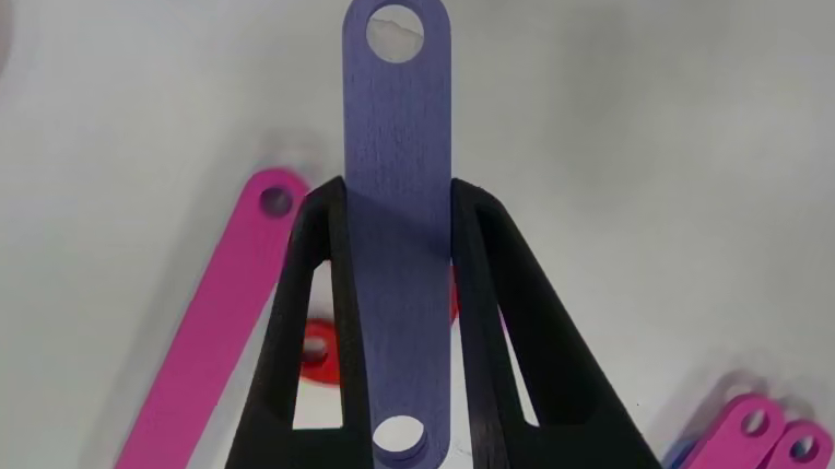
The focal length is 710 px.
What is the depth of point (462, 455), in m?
0.233
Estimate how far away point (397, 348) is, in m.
0.131
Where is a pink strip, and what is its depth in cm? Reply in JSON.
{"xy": [248, 257], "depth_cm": 20.3}
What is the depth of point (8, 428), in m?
0.224
